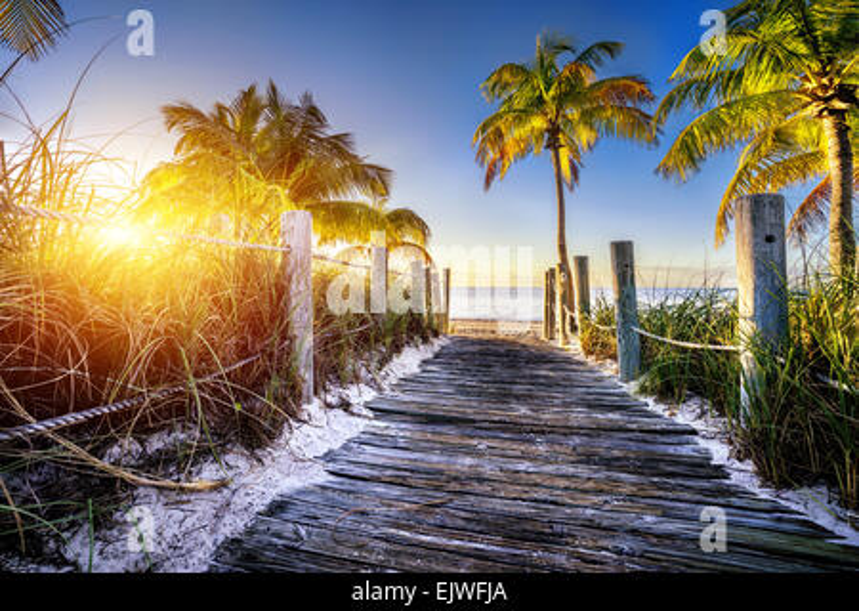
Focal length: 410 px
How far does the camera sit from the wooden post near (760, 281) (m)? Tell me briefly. About 2.54 metres.
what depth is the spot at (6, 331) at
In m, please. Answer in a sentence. It's 2.12 metres away.
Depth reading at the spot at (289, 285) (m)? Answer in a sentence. The spot at (289, 285) sits about 2.82 metres away.
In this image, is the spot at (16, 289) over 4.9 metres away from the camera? no
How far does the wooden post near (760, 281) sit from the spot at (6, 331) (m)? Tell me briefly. Roughly 4.24 metres.
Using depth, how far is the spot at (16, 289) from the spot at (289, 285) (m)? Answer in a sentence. It comes to 1.34 metres.
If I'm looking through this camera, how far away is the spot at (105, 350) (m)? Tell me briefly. About 2.26 metres from the camera.
